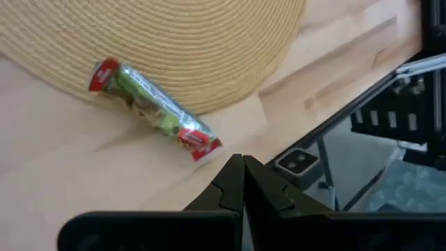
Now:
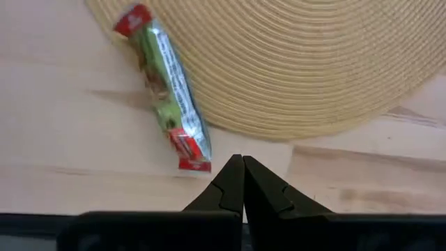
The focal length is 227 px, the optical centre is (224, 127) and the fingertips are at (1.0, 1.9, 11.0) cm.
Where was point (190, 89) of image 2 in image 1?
[171, 99]
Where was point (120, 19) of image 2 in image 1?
[92, 79]
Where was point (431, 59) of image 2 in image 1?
out of view
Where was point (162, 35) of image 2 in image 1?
[132, 71]
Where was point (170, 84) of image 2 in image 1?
[158, 102]
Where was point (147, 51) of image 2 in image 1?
[129, 89]
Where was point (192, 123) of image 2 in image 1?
[188, 121]
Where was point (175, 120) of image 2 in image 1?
[177, 125]
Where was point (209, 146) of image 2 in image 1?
[208, 128]
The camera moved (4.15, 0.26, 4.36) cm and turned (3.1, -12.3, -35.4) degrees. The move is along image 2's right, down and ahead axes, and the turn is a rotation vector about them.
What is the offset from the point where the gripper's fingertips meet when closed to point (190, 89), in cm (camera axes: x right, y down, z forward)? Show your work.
In image 1: (171, 99)
Lens distortion: small
Corrected for the turn = (171, 99) rotated by (-3.1, 12.3, 35.4) degrees = (239, 101)
Shift in x = 239 - 190 = 49 px
Pixels from centre = 239 - 224 = 15 px
Depth = (focal length * move right - pixels from centre * move ahead) / shift = (227 * 4.15 - 15 * 4.36) / 49 = (942.05 - 65.4) / 49 = 876.65 / 49 = 17.9 cm
Right of the camera = (x - centre x) * depth / focal length = (190 - 224) * 17.9 / 227 = -2.7 cm
Down from the camera = (y - centre y) * depth / focal length = (89 - 127) * 17.9 / 227 = -3.0 cm
Offset = (right, down, depth) - fingertips = (-2.7, -3.0, 17.9) - (1.0, 1.9, 11.0) = (-3.7, -4.9, 6.9) cm
Would closing now pinch that exact spot? no
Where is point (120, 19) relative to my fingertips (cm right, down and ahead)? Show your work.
In image 1: (92, 79)
Lens distortion: small
Corrected for the turn = (92, 79) rotated by (-3.1, 12.3, 35.4) degrees = (192, 47)
Shift in x = 192 - 120 = 72 px
Pixels from centre = 192 - 224 = -32 px
Depth = (focal length * move right - pixels from centre * move ahead) / shift = (227 * 4.15 - (-32) * 4.36) / 72 = (942.05 - (-139.52)) / 72 = 1081.57 / 72 = 15.0 cm
Right of the camera = (x - centre x) * depth / focal length = (120 - 224) * 15.0 / 227 = -6.9 cm
Down from the camera = (y - centre y) * depth / focal length = (19 - 127) * 15.0 / 227 = -7.1 cm
Offset = (right, down, depth) - fingertips = (-6.9, -7.1, 15.0) - (1.0, 1.9, 11.0) = (-7.9, -9.0, 4.0) cm
Would closing now pinch that exact spot? no
